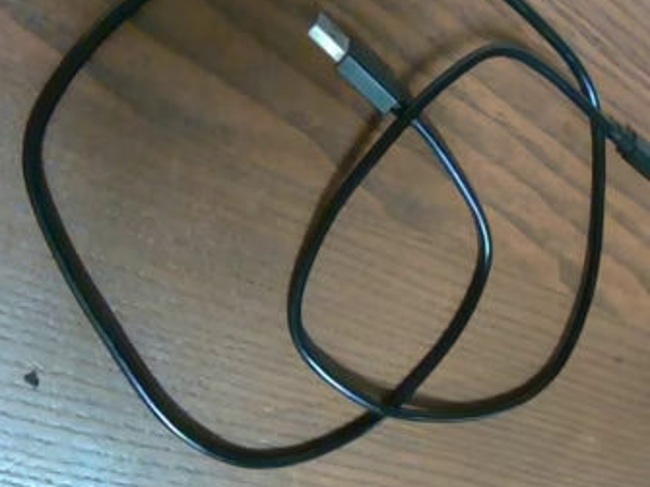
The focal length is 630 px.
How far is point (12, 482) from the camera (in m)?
0.18
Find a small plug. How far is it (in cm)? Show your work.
Pixel: (363, 68)
Opposite edges: (316, 22), (398, 104)
Apparent size = sqrt((398 - 316)^2 + (104 - 22)^2) = 116 px
True size ≈ 3.5 cm
Distance from the camera = focal length * true size / apparent size = 630 * 3.5 / 116 = 19.0 cm
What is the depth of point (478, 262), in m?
0.23
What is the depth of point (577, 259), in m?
0.25
